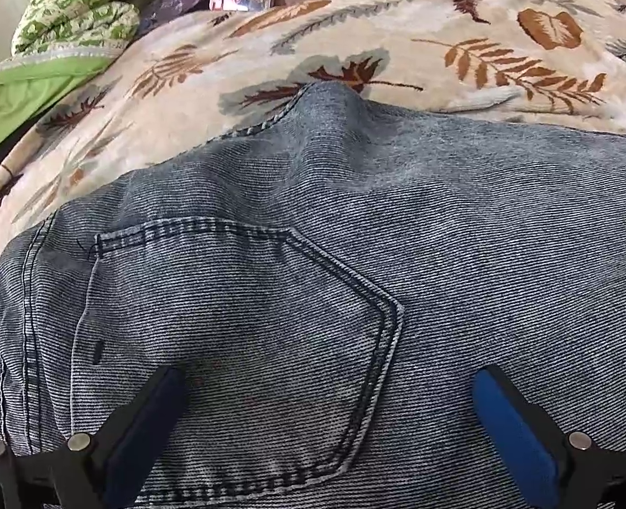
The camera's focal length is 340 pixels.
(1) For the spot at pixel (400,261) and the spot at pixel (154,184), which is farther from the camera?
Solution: It's the spot at pixel (154,184).
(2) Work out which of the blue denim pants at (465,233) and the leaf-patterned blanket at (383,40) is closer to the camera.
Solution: The blue denim pants is nearer.
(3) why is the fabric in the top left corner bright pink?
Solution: it isn't pink, the fabric in the top left corner is green with some white patterned parts.
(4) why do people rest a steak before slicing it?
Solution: resting helps the meat hold on to its juices so less runs out when you cut it.
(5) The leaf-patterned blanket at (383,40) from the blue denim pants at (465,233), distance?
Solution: Best guess: 254 millimeters.
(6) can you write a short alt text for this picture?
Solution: a gripper's two blue-padded fingers over a faded denim garment with a stitched pocket.
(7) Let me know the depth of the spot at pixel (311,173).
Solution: Approximately 145 millimeters.
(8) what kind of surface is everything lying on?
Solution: it's lying on a soft, cream-coloured blanket printed with autumn leaves.
